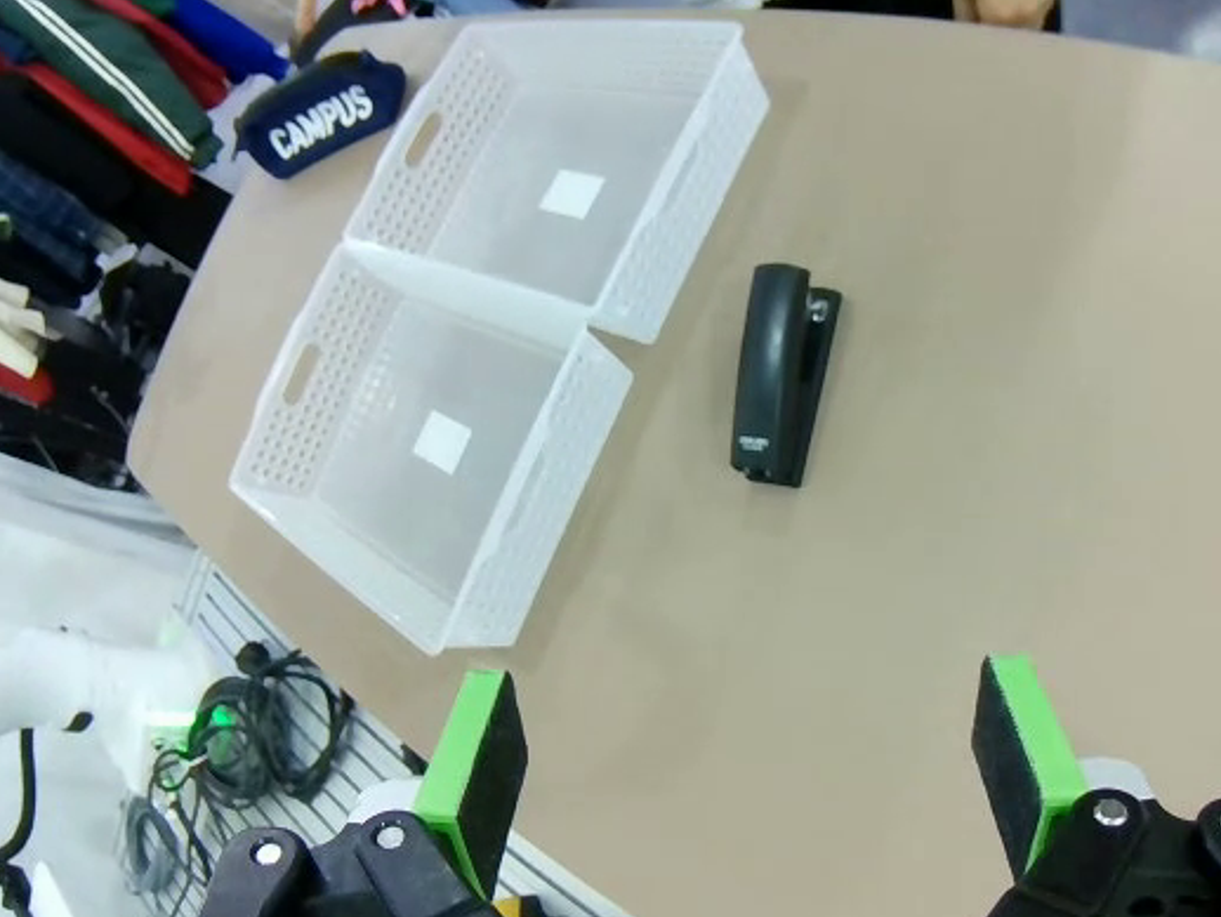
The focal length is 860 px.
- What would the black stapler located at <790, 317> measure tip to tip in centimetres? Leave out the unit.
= 11.6
